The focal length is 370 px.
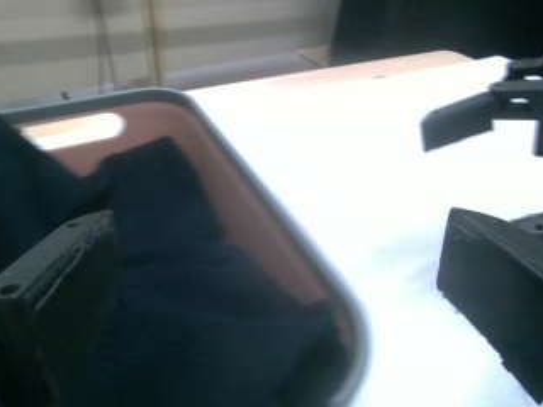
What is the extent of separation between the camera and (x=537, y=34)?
1.21 metres

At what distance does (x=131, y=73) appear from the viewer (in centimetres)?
145.1

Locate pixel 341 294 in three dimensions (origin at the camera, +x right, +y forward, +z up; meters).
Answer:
(0.030, 0.163, -0.040)

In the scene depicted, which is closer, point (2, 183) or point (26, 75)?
point (2, 183)

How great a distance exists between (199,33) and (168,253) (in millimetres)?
1513

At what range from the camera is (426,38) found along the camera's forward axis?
4.857ft

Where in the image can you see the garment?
(206, 338)

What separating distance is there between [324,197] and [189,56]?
1.42m

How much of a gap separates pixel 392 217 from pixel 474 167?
0.15 meters

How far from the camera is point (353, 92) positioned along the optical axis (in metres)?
0.54

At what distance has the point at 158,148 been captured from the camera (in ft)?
1.00

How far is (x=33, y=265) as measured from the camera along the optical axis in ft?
0.22

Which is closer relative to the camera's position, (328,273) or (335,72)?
(328,273)

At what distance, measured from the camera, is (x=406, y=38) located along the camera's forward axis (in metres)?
1.53

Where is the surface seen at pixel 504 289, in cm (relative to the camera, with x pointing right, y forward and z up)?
(4.6, 7.7, -1.7)

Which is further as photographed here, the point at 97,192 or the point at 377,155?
the point at 377,155

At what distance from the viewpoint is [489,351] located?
0.25 m
